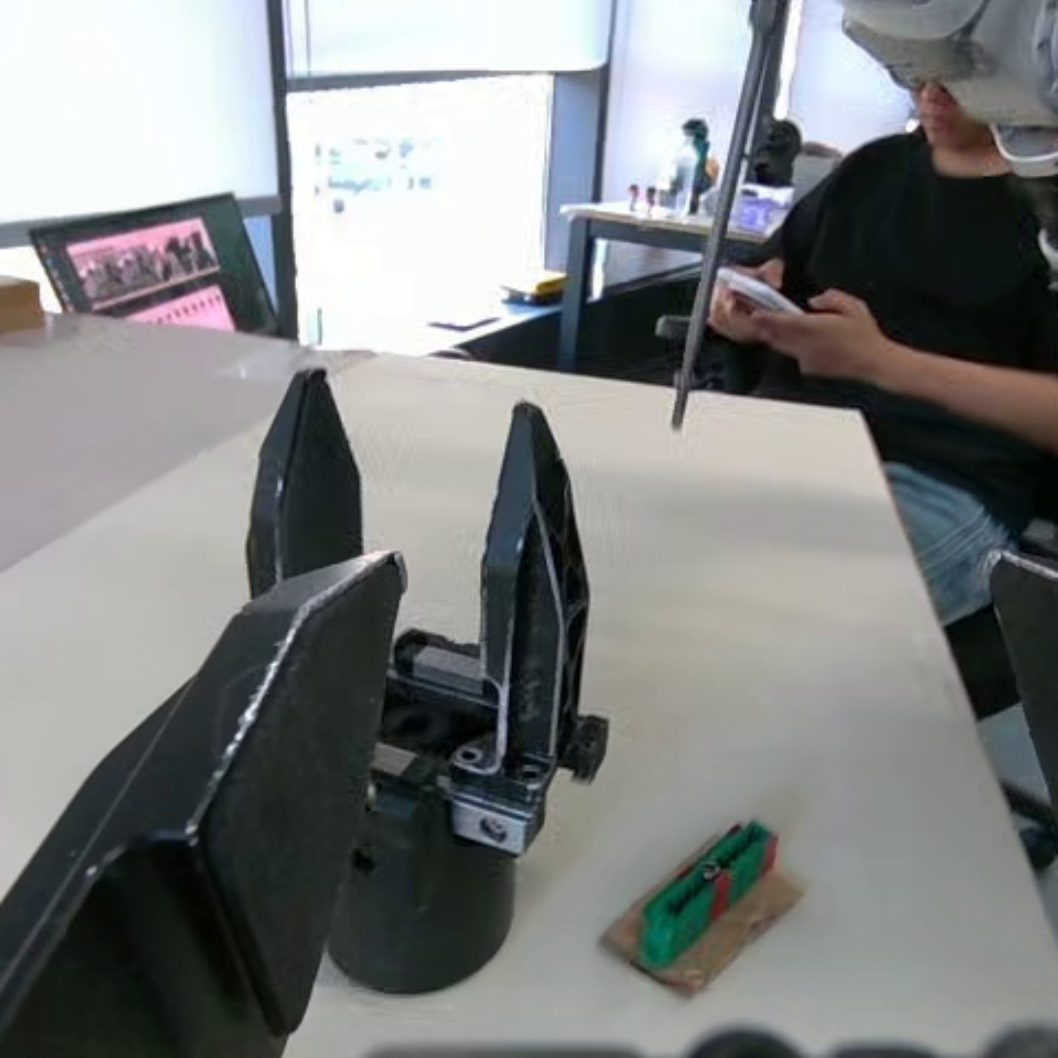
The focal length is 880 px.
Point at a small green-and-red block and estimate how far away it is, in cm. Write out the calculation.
Location: (741, 858)
Edge pixels: (642, 950), (767, 829)
Size in the image = sqrt((767 - 642)^2 + (950 - 829)^2) = 174 px
Physical size: about 4.7 cm
Distance = focal length * physical size / size in the image = 880 * 4.7 / 174 = 23.8 cm
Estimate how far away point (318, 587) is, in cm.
8.3
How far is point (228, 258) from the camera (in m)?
0.918
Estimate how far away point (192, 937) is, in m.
0.060
